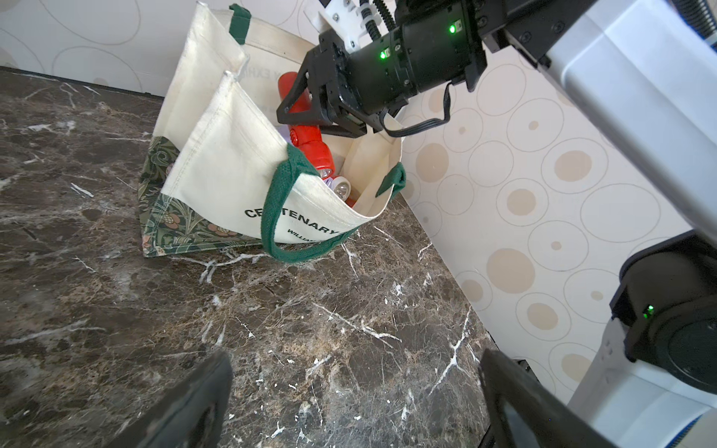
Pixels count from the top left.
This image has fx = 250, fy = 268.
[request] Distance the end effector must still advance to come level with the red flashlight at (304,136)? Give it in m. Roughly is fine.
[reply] 0.24 meters.
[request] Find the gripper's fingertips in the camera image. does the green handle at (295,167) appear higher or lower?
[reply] Higher.
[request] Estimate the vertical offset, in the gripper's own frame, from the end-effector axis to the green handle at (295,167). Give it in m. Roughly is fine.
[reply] Up: 0.04 meters.
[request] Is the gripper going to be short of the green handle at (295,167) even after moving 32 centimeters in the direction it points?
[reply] Nope.
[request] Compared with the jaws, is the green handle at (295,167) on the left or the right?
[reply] Left.
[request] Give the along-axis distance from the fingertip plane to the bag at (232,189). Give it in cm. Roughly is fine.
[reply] 17 centimeters.
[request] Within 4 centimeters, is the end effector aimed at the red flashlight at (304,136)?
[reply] Nope.
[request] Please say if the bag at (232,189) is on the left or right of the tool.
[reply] Left.
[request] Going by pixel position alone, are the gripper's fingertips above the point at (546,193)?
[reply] Nope.
